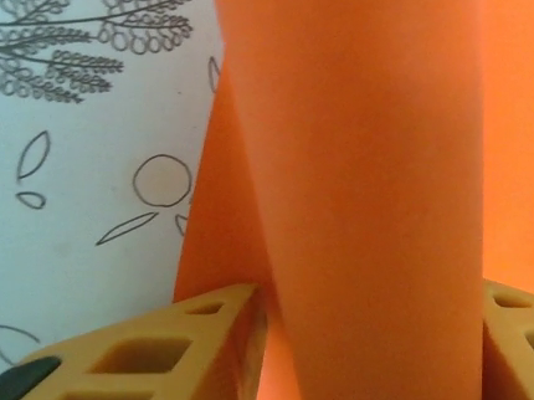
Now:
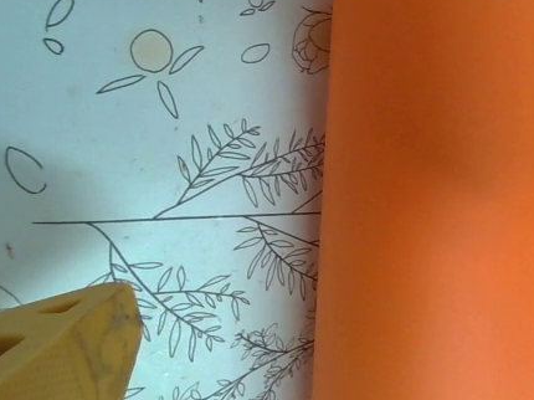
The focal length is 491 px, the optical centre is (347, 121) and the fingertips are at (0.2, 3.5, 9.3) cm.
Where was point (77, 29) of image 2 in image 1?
[59, 173]
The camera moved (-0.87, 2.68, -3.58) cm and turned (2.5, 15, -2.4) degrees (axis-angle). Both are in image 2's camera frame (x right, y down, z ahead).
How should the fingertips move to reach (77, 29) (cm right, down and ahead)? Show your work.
Match in image 1: (59, 173)
Lens distortion: small
With the camera's turn undone = (59, 173) rotated by (-2.5, -15, 2.4) degrees = (-157, 191)
Shift in x = -157 - 77 = -234 px
Pixels from centre = -157 - 347 = -504 px
Depth = (focal length * move right - pixels from centre * move ahead) / shift = (491 * (-0.87) - (-504) * (-3.58)) / (-234) = (-427.17 - 1804.32) / (-234) = -2231.49 / (-234) = 9.5 cm
Right of the camera = (x - centre x) * depth / focal length = (77 - 347) * 9.5 / 491 = -5.2 cm
Down from the camera = (y - centre y) * depth / focal length = (29 - 121) * 9.5 / 491 = -1.8 cm
From the fingertips = (right, down, depth) - fingertips = (-5.2, -1.8, 9.5) - (0.2, 3.5, 9.3) = (-5.4, -5.3, 0.2) cm
Would closing now pinch that exact spot? no
